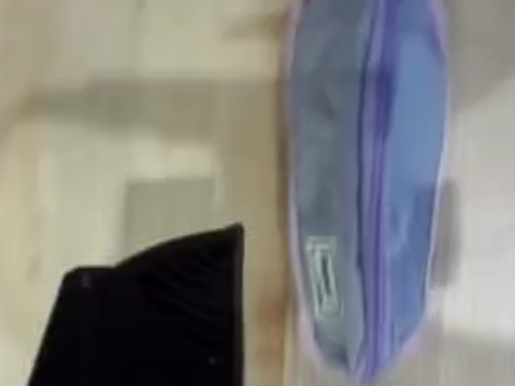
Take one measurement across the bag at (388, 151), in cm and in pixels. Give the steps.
Actual size ≈ 7.6 cm
Opposite edges: (289, 151), (443, 151)
Size in the image = 443 − 289 = 154 px
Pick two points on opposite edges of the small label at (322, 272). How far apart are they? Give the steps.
Actual size ≈ 4.1 cm
Opposite edges: (318, 236), (328, 319)
Size in the image = √((328 − 318)² + (319 − 236)²) = 84 px
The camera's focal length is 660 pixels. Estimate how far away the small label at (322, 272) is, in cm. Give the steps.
Depth = focal length × actual size / size in the image = 660 × 4.1 / 84 = 32.2 cm
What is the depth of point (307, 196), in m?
0.318
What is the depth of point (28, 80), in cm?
37.0
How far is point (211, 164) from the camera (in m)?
0.376
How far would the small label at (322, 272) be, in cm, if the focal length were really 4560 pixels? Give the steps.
Depth = focal length × actual size / size in the image = 4560 × 4.1 / 84 = 222.6 cm
